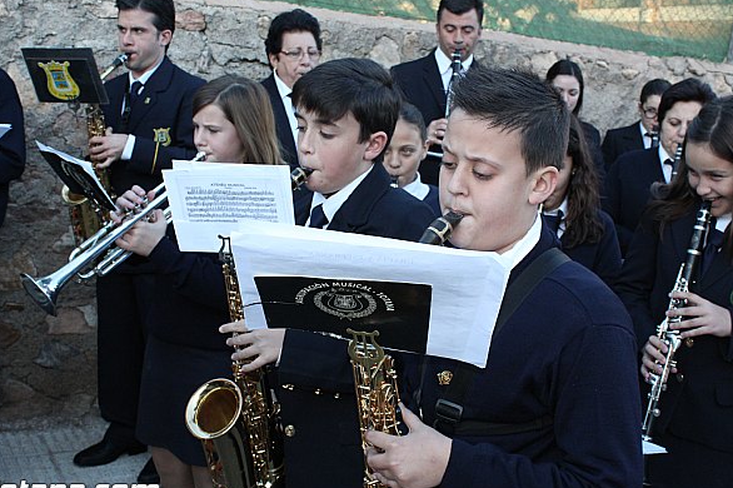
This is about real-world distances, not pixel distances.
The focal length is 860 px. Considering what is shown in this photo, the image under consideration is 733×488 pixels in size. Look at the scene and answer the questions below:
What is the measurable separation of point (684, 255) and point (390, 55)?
11.3 ft

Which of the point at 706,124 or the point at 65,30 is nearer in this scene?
the point at 706,124

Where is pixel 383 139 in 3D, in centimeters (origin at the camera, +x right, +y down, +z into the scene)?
(6, -34, 284)

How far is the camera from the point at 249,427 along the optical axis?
3.08m

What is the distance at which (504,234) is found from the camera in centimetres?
191

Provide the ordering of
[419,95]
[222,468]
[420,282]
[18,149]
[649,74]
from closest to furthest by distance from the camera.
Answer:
[420,282], [222,468], [18,149], [419,95], [649,74]

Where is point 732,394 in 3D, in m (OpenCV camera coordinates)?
(1.40, 0.58, 3.28)

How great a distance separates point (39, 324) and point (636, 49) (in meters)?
5.32

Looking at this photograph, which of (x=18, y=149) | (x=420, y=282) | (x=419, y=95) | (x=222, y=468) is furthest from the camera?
(x=419, y=95)

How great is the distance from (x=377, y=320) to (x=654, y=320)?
83.7 inches

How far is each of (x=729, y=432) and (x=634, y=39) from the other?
4979 mm

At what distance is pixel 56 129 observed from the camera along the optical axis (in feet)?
17.4

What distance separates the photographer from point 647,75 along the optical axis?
24.1 ft

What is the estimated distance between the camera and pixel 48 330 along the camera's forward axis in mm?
5386

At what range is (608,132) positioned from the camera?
6591 mm

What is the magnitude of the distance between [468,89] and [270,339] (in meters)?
1.17

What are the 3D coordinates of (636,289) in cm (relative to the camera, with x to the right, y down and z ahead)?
(115, 19, 367)

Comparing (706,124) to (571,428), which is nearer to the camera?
(571,428)

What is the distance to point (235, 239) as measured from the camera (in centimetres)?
180

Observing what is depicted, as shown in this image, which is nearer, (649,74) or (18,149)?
(18,149)

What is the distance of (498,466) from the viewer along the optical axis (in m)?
1.79

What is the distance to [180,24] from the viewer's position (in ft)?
18.5

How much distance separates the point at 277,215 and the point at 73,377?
126 inches
